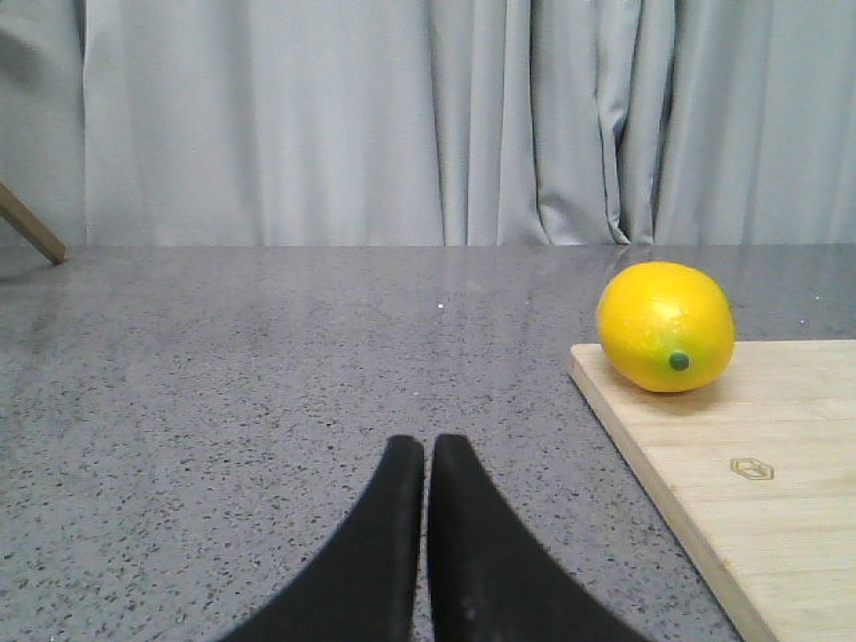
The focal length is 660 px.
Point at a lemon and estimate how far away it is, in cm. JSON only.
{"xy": [664, 314], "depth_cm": 31.1}
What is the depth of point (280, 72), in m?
0.673
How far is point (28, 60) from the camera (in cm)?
64.4
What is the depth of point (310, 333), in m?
0.471
